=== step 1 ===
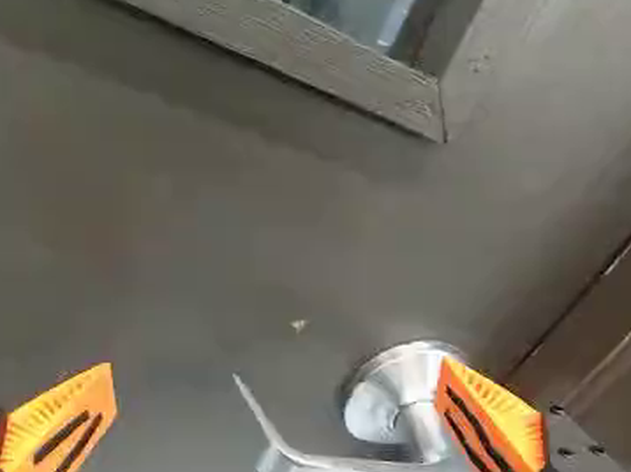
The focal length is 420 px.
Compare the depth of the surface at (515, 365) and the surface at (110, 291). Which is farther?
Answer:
The surface at (515, 365)
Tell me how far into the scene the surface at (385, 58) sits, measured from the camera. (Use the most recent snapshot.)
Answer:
0.169 m
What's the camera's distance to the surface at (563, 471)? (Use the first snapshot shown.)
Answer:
0.115 m
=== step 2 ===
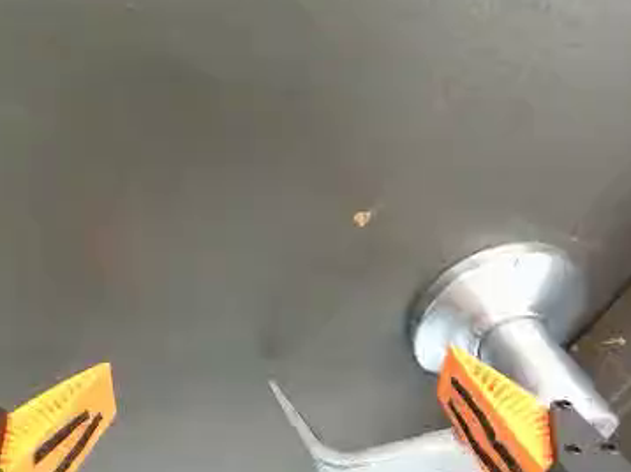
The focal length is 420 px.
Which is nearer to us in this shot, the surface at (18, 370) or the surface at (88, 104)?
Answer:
The surface at (88, 104)
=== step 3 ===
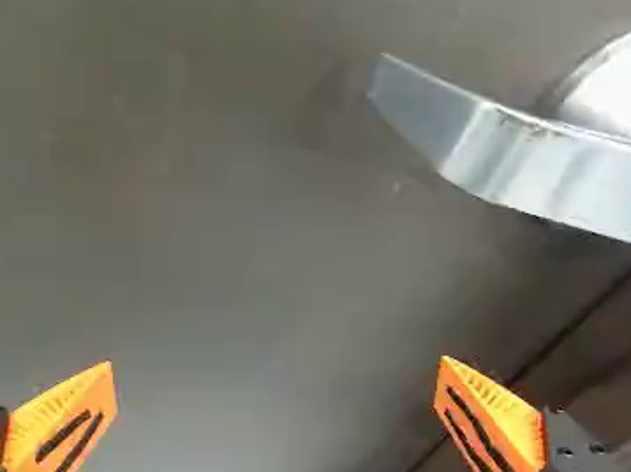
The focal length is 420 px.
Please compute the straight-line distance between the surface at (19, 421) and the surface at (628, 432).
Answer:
0.268 m
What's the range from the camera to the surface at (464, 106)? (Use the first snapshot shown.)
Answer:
0.186 m
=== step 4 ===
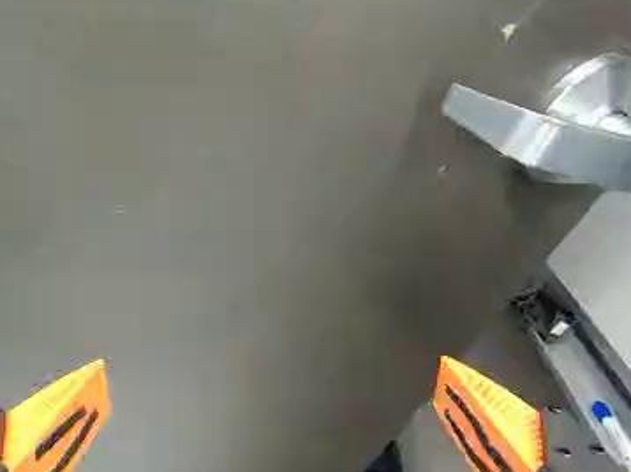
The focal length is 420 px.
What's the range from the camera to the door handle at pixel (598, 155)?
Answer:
0.223 m
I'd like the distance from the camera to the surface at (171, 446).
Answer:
0.374 m
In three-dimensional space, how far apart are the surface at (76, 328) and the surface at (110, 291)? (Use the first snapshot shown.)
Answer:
0.028 m
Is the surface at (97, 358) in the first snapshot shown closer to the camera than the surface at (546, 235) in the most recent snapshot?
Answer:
Yes
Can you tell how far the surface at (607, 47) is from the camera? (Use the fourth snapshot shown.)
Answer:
0.273 m
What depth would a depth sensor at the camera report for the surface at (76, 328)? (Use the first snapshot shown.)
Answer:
0.194 m
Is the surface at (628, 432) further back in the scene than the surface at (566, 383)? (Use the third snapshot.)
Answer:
No
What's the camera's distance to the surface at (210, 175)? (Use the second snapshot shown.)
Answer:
0.158 m
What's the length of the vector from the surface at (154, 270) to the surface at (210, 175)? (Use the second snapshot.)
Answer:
0.049 m
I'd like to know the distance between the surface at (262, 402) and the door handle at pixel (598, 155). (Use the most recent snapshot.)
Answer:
0.310 m
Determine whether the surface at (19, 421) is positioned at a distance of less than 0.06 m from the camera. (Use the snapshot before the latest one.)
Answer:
No
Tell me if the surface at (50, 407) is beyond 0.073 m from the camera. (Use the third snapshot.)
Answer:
Yes
